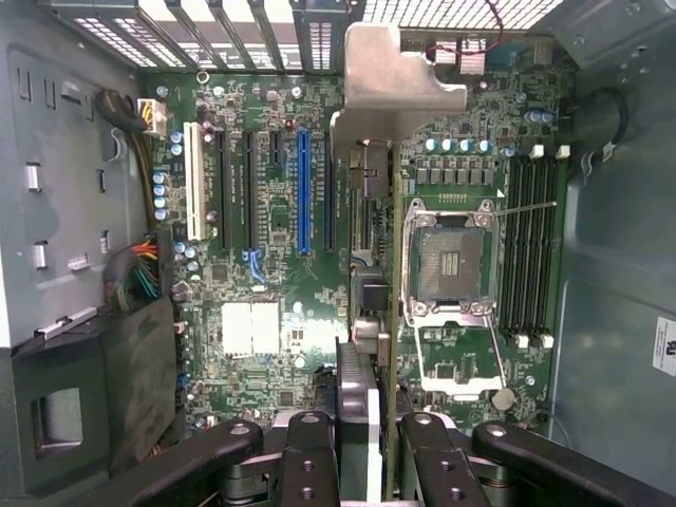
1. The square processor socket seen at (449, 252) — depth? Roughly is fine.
33 centimetres, roughly.
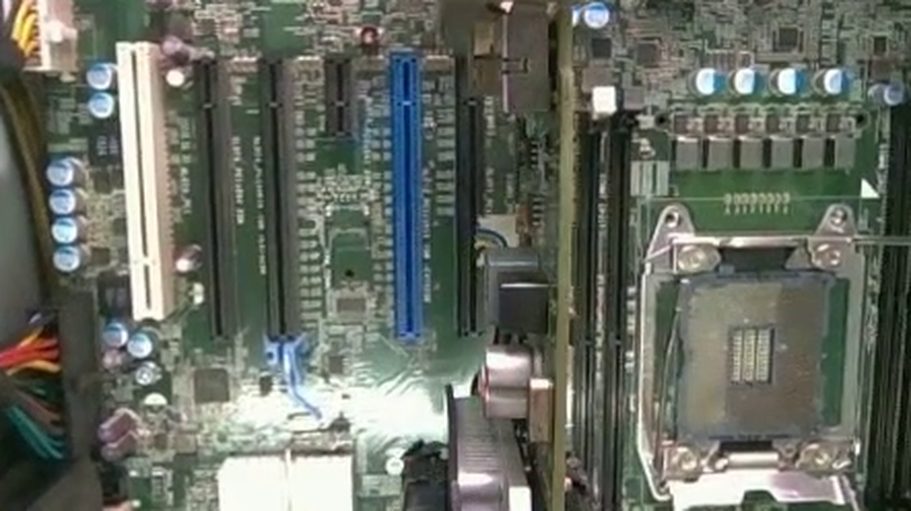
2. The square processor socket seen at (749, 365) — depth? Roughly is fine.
28 centimetres, roughly.
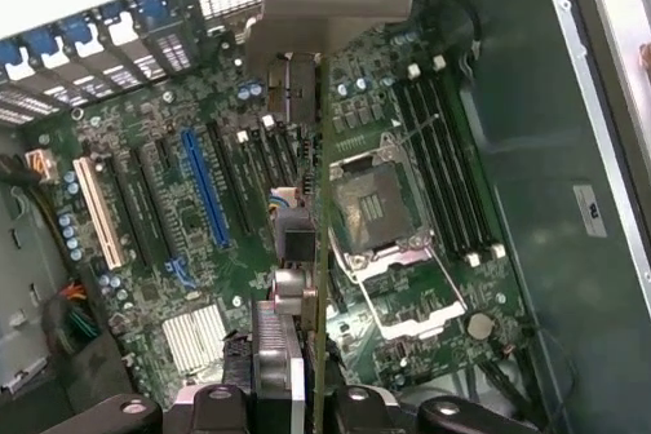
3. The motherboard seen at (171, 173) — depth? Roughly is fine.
39 centimetres, roughly.
